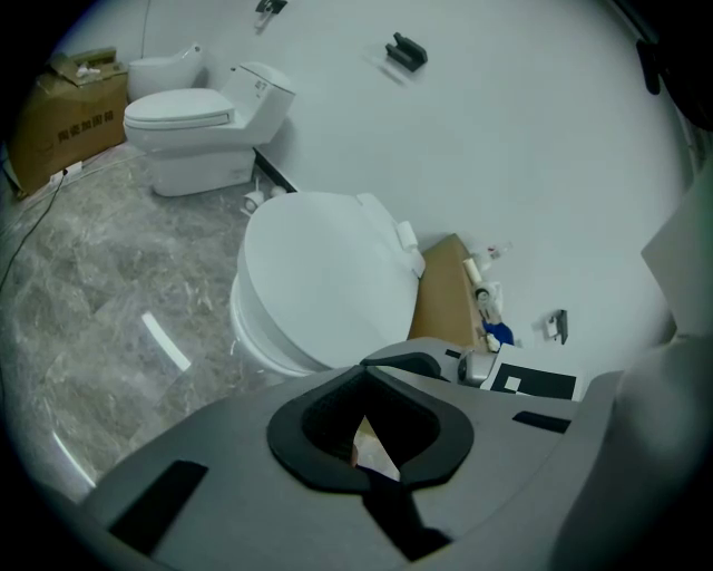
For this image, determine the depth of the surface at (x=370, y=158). Around 74.7 centimetres
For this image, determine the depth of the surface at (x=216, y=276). Around 58.7 centimetres
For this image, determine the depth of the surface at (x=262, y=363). Around 25.4 centimetres
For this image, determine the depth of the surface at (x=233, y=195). Around 77.4 centimetres
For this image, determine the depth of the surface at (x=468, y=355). Around 10.9 centimetres
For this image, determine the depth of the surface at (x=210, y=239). Around 61.5 centimetres
